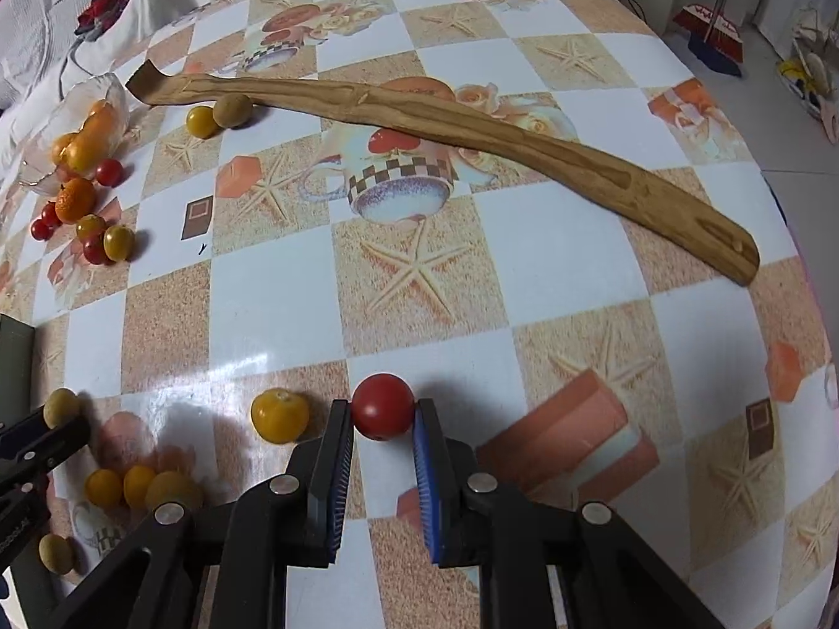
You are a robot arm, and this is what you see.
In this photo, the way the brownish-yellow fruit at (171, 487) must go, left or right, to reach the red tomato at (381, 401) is right.
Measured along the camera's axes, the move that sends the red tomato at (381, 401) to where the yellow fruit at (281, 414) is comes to 0.04 m left, 0.01 m down and 0.02 m forward.
